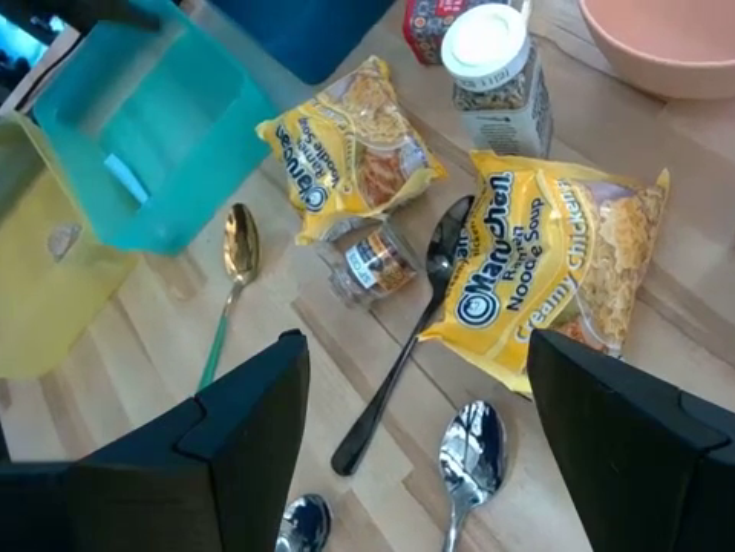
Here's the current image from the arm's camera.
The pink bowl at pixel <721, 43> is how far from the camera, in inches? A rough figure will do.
It's 12 inches away.

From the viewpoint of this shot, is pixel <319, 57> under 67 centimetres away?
Yes

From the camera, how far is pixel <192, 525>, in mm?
It's about 55 millimetres away.

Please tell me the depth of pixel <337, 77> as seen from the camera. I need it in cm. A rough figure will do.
That's 44 centimetres.

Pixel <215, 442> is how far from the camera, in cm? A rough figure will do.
Close to 6 centimetres.

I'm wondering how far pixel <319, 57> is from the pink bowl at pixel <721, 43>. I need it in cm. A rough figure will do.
Roughly 29 centimetres in a straight line.

